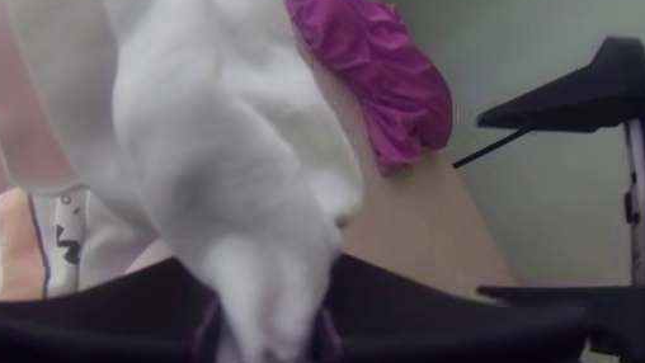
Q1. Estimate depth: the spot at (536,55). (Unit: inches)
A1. That's 60.7 in.

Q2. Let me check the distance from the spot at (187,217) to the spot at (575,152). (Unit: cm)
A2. Somewhere around 176.9 cm.

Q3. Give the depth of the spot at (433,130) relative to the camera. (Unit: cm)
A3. I'd say 54.9 cm.

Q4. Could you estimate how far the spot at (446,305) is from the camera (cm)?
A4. Somewhere near 6.0 cm.

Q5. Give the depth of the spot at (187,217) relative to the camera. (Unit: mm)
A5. That's 75 mm.

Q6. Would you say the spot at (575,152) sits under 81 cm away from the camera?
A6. No.

